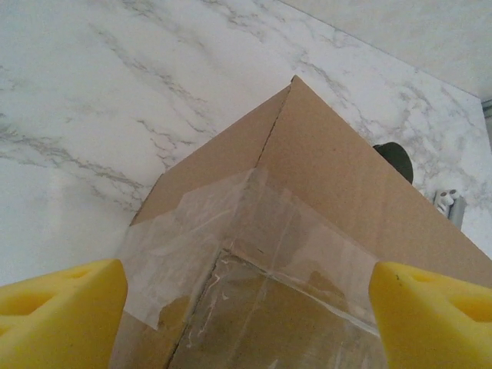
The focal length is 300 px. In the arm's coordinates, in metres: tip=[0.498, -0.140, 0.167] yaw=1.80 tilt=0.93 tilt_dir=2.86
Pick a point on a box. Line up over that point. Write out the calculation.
Box: at (217, 215)
Going straight down, the gripper lands at: (247, 276)
Offset right in the picture ≈ -0.013 m
Offset up in the picture ≈ 0.017 m
Picture right, in the arm's axes = (cos(yaw), sin(yaw)) = (cos(1.80), sin(1.80)) = (-0.227, 0.974)
Picture up, in the arm's axes = (-sin(yaw), cos(yaw)) = (-0.974, -0.227)
Move = offset right · picture right + offset up · picture up = -0.013 · (-0.227, 0.974) + 0.017 · (-0.974, -0.227) = (-0.014, -0.017) m
Target = tip + move = (0.498, -0.140) + (-0.014, -0.017) = (0.484, -0.157) m
Distance to move = √((-0.014)² + (-0.017)²) = 0.022 m
Lined up before the move (within 0.02 m)? 0.022 ≥ 0.02, so no
